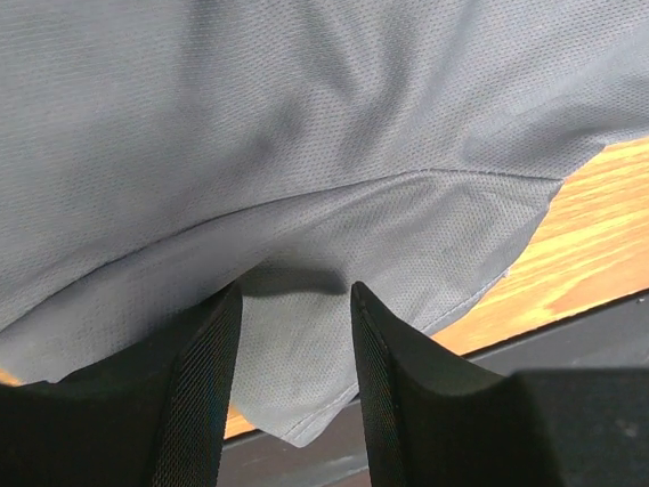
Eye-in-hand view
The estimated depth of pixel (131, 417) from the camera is 0.06 m.
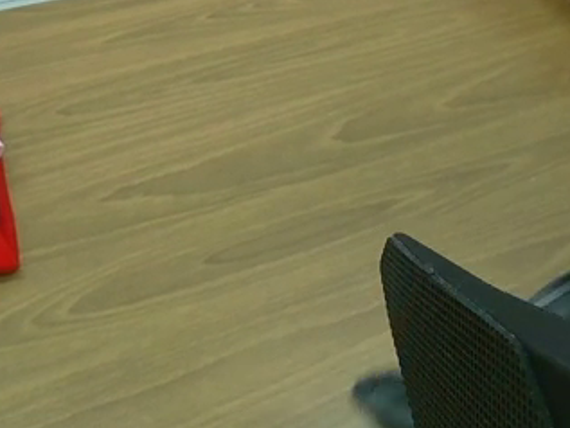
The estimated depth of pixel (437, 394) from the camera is 0.12 m.
